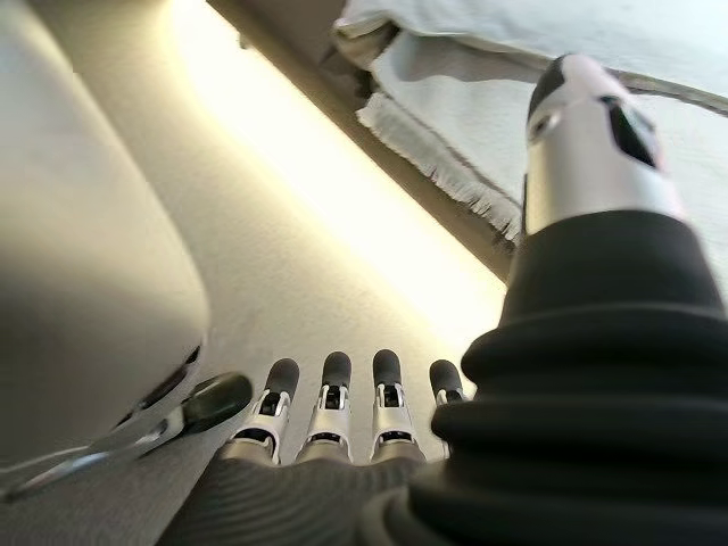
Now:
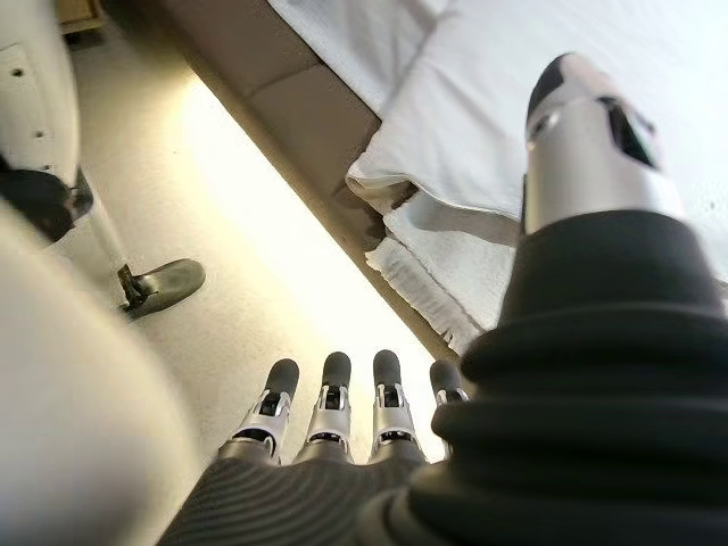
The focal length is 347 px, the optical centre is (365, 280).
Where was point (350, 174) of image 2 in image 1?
[335, 26]
